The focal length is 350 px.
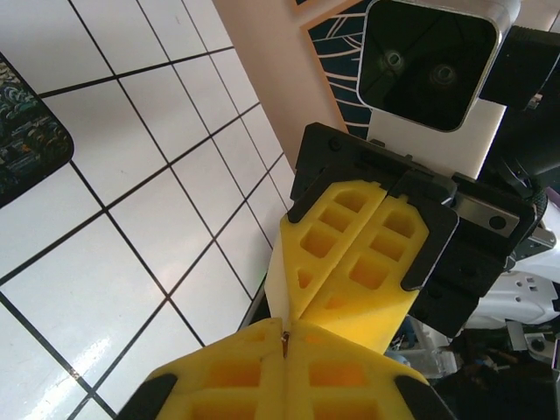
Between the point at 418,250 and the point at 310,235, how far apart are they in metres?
0.036

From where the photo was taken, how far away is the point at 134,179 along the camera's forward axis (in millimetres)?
330

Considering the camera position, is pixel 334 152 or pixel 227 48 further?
pixel 227 48

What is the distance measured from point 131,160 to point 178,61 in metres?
0.176

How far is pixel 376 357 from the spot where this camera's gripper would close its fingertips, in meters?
0.030

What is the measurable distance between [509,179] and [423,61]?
0.116m

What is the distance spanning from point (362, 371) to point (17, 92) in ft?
0.664

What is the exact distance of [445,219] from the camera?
4.78 inches

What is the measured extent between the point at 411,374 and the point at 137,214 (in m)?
0.305

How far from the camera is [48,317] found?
23.6 centimetres

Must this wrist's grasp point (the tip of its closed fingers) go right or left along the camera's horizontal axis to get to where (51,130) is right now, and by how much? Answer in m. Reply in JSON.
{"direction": "left", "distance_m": 0.122}

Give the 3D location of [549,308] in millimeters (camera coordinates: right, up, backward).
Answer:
(302, -107, -381)

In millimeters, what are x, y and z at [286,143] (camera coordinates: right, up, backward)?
(17, 139, -701)

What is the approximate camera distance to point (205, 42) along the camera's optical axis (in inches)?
19.93

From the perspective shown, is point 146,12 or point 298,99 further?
point 298,99

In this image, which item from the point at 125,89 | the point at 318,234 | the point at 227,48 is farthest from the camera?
the point at 227,48

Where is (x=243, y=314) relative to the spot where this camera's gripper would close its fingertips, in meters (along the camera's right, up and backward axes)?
(-0.044, -0.091, -0.329)

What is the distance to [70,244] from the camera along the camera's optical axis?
0.859 feet

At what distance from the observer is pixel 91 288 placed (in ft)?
0.878

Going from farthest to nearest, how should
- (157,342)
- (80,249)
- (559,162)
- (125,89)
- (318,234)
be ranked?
(125,89) > (157,342) > (80,249) > (559,162) > (318,234)

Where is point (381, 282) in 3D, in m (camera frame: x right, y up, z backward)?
(0.033, -0.022, -0.108)

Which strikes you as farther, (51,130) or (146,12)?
(146,12)

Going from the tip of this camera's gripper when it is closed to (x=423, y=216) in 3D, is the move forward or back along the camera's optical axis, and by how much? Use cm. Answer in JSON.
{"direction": "forward", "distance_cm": 2.9}

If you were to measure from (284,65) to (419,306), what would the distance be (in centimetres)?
56.9

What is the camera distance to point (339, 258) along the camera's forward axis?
0.111 metres

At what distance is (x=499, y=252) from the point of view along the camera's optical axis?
0.145 meters

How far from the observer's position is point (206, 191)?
422 mm
